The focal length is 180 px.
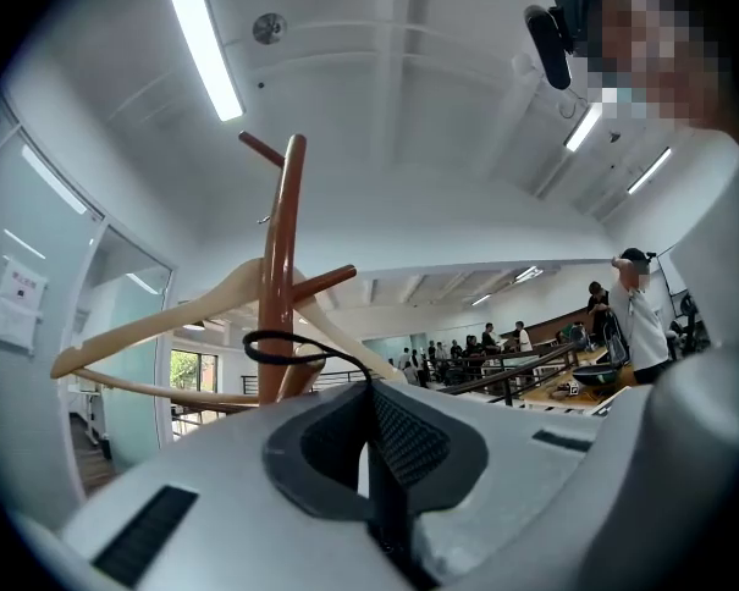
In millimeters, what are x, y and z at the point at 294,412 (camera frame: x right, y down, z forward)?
(-33, 52, 71)

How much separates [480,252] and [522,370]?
132.6 cm

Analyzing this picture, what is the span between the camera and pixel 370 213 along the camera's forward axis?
6.564 feet

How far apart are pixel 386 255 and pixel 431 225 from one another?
2.297 ft

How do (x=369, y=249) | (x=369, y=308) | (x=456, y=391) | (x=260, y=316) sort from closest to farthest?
(x=260, y=316) < (x=456, y=391) < (x=369, y=249) < (x=369, y=308)

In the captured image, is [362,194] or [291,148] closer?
[291,148]

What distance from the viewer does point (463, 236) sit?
6.406 feet

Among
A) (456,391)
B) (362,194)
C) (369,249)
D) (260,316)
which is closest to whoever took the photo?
(260,316)

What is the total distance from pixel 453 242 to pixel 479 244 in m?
0.335

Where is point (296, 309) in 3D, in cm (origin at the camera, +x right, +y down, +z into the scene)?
(-8.2, 1.6, 19.8)

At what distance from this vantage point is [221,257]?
5.767ft

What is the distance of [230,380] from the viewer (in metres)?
4.912

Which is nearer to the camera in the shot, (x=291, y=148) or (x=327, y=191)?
(x=291, y=148)

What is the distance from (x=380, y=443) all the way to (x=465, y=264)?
207.5 cm

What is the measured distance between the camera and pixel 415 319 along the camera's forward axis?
615.8cm

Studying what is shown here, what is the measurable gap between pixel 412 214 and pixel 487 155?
1.599 m

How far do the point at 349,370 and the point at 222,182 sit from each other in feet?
19.572

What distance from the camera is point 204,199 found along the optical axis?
5.888 feet

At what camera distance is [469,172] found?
7.564 ft

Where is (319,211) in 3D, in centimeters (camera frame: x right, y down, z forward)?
(-57.9, -97.4, 198.3)

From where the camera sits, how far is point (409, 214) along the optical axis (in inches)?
79.48

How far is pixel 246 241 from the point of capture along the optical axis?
1.836m

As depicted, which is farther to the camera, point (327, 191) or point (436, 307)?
point (436, 307)
